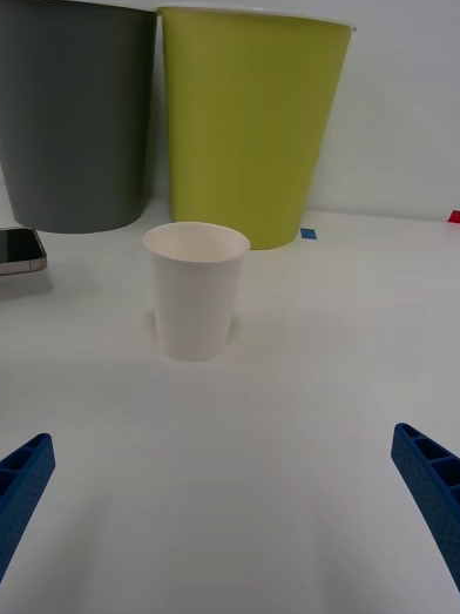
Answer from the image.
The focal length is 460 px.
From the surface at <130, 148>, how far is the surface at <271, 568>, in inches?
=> 17.8 in
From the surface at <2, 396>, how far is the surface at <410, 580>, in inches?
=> 9.7 in
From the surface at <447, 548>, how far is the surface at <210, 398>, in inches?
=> 7.8 in
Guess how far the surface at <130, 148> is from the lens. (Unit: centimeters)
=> 51.8 cm
